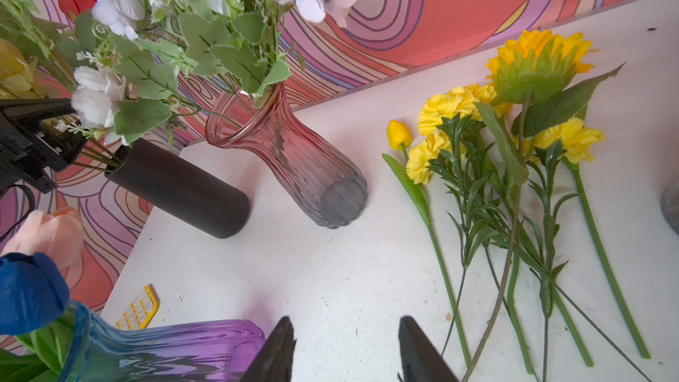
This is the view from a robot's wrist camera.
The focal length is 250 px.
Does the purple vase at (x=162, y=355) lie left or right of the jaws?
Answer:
Left.
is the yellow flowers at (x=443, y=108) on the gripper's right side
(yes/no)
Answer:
Yes.
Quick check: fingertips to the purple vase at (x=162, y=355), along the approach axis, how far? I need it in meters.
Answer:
About 0.093 meters.
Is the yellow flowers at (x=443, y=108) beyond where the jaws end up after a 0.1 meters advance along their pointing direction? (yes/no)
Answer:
Yes.
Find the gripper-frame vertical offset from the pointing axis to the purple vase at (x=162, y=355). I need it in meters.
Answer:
Down 0.169 meters.
